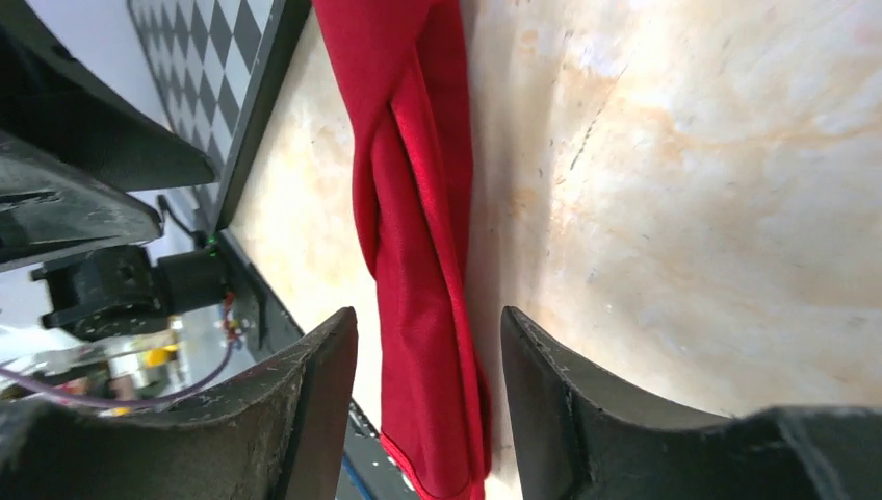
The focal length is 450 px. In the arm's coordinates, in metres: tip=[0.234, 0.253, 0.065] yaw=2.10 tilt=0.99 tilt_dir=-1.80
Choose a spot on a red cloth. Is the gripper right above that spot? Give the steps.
Red cloth: at (393, 39)
Going straight down, the gripper lands at: (526, 281)
Offset right in the picture ≈ -0.024 m
Offset up in the picture ≈ 0.088 m
Picture right, in the arm's axes = (cos(yaw), sin(yaw)) = (cos(2.10), sin(2.10)) = (-0.505, 0.863)
Picture up, in the arm's axes = (-sin(yaw), cos(yaw)) = (-0.863, -0.505)
Move = offset right × picture right + offset up × picture up = -0.024 × (-0.505, 0.863) + 0.088 × (-0.863, -0.505) = (-0.064, -0.065) m
New position = tip + move = (0.234, 0.253) + (-0.064, -0.065) = (0.170, 0.188) m
Distance to move = √((-0.064)² + (-0.065)²) = 0.091 m
Lined up (within 0.02 m)? 0.091 ≥ 0.02, so no
